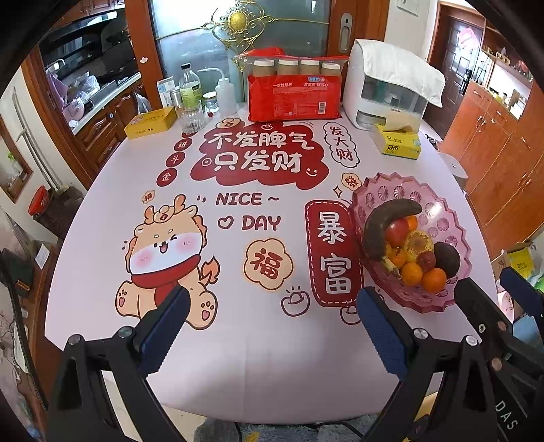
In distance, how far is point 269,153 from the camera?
1.616 feet

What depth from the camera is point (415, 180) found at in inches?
13.94

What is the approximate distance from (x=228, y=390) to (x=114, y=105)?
1.921 meters

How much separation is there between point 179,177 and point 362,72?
55.7 cm

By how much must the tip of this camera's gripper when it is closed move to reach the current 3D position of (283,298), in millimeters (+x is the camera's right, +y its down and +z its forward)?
(21, 70, 181)

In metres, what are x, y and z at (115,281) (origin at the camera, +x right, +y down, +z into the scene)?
(-0.305, 0.100, 0.318)

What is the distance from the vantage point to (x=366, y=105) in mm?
474

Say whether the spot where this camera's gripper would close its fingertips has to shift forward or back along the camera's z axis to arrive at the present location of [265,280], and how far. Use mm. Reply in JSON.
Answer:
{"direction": "forward", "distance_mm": 197}

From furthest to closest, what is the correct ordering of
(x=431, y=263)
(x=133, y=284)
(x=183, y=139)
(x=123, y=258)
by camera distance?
(x=183, y=139) → (x=123, y=258) → (x=133, y=284) → (x=431, y=263)

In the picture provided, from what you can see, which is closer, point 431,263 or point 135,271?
point 431,263

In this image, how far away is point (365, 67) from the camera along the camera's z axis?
364 millimetres

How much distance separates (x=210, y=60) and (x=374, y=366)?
0.945 meters

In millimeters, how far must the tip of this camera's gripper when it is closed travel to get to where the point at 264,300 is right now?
194

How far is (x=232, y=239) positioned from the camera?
0.367 metres

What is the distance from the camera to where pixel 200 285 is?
1.057 feet

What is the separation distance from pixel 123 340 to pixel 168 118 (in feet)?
2.368

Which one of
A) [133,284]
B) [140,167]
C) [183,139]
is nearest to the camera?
[133,284]

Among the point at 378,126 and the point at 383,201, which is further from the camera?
the point at 378,126

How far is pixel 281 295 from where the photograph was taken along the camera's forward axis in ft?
1.031

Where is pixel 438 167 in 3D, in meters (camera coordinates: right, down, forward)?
(0.544, -0.205, 0.490)

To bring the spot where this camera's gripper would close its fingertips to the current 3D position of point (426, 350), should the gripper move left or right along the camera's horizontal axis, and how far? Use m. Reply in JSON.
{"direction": "right", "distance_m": 0.060}

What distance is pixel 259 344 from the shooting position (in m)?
0.274

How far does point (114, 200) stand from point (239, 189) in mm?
341

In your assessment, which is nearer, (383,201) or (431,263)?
(431,263)

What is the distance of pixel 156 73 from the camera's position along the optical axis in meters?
0.526

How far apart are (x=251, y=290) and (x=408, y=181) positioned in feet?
1.237

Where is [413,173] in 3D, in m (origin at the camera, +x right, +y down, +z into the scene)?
(0.397, -0.160, 0.467)
